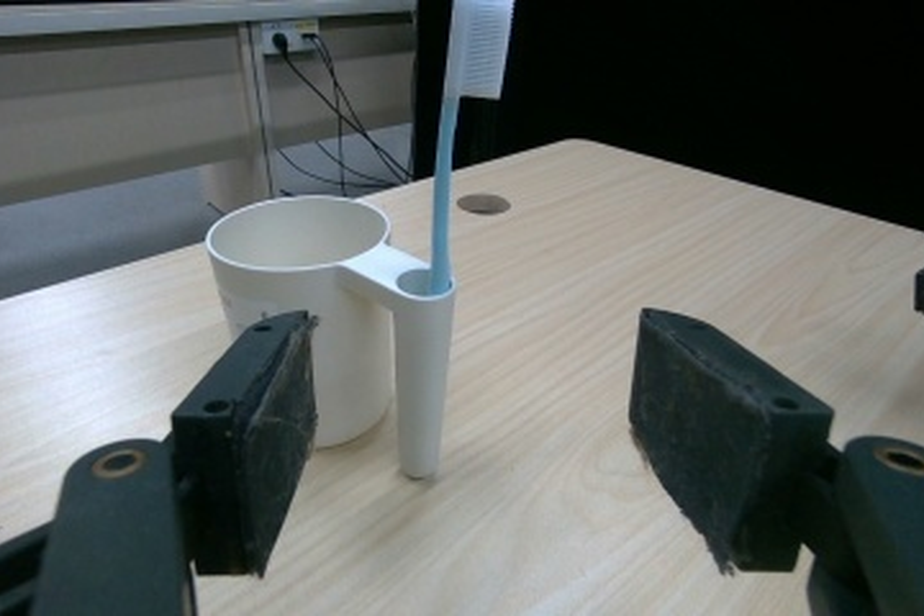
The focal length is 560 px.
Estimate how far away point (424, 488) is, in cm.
24.1
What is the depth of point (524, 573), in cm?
20.9
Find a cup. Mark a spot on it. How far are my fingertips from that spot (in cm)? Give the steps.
Where the fingertips would meet: pixel (478, 345), depth ≈ 11.4 cm
Cup: pixel (311, 242), depth ≈ 27.2 cm
Forward = object depth − fingertip depth = 27.2 − 11.4 = 15.8 cm
Right of the fingertips ≈ -6.8 cm
Down from the fingertips ≈ -4.0 cm
Distance = √(forward² + right² + down²) = √(15.8² + (-6.8)² + (-4.0)²) = 17.7 cm
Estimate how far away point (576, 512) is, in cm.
23.2
